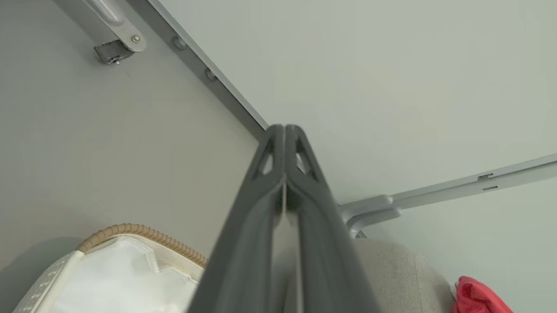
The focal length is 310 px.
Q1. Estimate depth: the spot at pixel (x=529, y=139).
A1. I'd say 68.1 cm.

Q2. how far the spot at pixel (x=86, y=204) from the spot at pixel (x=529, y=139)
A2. It's about 88.8 cm.

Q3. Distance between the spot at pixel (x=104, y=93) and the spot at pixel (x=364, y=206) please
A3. Approximately 74.8 cm.

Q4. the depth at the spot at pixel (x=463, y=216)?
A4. 91.7 cm or so.

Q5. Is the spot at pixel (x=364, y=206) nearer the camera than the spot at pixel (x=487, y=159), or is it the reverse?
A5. The spot at pixel (x=487, y=159) is closer to the camera.

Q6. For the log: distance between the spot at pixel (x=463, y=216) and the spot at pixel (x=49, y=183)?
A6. Around 100.1 cm.

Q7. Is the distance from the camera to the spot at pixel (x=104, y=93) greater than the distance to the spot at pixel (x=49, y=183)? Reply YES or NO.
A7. YES

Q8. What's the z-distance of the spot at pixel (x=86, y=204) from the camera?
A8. About 47.3 cm from the camera.

